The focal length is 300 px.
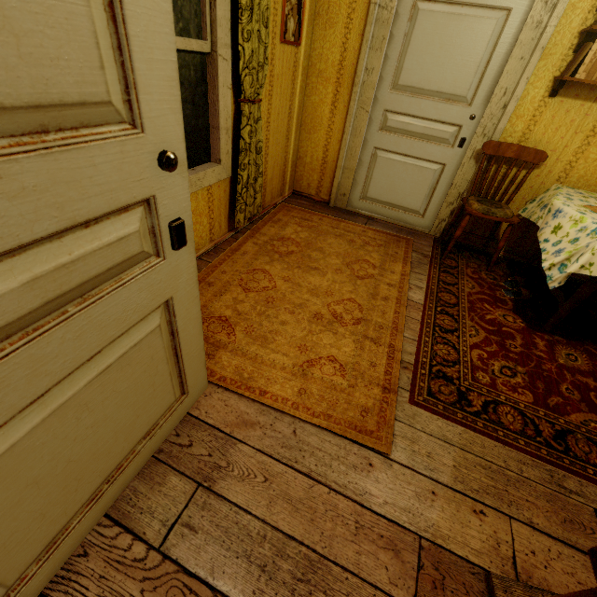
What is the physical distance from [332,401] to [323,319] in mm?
669

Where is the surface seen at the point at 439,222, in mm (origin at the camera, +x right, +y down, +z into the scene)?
(1681, -904, 3551)

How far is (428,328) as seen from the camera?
89.9 inches

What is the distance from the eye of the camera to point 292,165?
377cm

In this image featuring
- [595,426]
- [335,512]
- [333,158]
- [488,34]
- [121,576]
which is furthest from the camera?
[333,158]

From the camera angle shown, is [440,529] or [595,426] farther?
[595,426]

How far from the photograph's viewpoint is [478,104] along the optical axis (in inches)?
113

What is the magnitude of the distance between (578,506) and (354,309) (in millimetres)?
1573

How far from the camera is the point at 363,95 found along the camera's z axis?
317 cm

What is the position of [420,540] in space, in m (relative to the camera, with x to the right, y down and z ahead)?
(0.51, 1.01, 1.25)

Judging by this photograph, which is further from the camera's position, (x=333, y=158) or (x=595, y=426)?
(x=333, y=158)

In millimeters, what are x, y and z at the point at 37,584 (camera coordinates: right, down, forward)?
(-828, 908, 948)

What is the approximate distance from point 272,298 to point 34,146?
179cm

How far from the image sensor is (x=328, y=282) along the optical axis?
257 cm

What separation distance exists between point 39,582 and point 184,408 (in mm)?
681

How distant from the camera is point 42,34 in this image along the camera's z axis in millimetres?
497

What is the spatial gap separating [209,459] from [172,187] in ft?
3.88

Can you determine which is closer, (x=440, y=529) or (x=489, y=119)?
(x=440, y=529)

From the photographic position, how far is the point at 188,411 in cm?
154

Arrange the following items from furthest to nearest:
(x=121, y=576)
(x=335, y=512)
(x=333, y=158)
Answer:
(x=333, y=158), (x=335, y=512), (x=121, y=576)

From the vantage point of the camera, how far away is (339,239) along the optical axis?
321 cm

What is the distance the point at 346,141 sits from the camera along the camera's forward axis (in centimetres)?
343

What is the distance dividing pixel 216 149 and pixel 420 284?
2.11 metres
